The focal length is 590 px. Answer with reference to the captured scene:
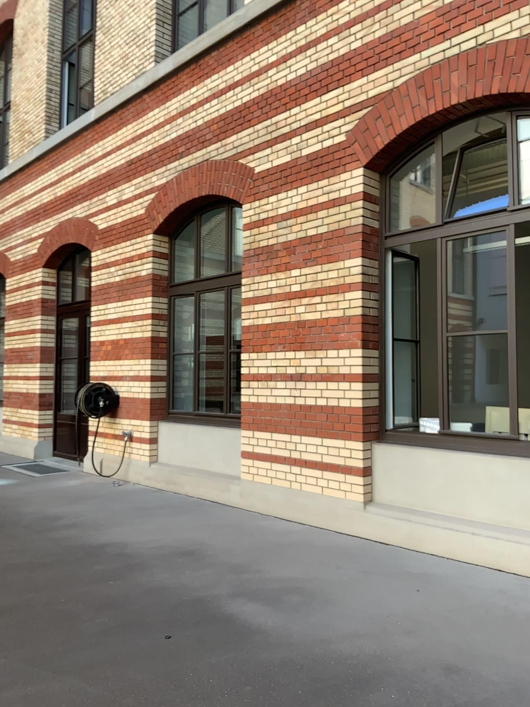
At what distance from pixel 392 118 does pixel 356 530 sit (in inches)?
134

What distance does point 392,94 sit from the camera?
196 inches

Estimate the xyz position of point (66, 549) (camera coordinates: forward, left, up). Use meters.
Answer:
(4.54, 1.53, -1.51)

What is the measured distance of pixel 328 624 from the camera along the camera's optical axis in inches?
128

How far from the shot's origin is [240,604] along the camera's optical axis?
3516 millimetres

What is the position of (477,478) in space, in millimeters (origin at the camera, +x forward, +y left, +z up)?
(4379, -1559, -931)

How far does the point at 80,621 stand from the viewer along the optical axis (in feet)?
10.9

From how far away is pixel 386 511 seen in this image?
4840mm

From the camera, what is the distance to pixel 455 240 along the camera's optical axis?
4730 millimetres

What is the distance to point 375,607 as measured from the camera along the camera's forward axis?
11.3 feet

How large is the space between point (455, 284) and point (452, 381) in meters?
0.77

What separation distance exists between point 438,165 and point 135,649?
4201 millimetres

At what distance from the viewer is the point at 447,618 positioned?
129 inches

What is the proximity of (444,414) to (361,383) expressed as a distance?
2.30 ft

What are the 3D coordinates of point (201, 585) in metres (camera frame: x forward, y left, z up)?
(3.83, 0.42, -1.51)

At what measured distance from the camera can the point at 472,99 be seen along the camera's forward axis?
14.3ft

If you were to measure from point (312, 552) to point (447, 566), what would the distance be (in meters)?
0.98
